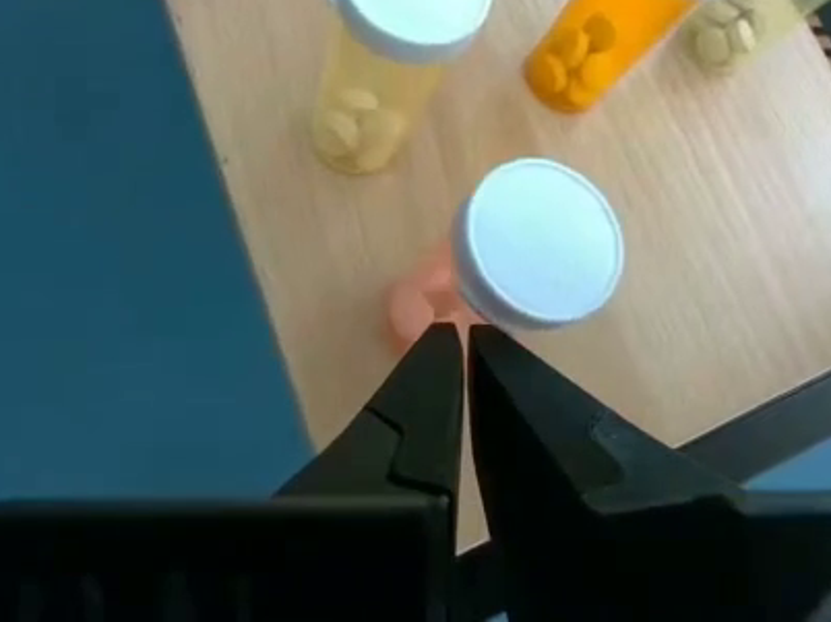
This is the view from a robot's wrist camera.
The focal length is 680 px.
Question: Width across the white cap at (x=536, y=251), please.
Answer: 0.026 metres

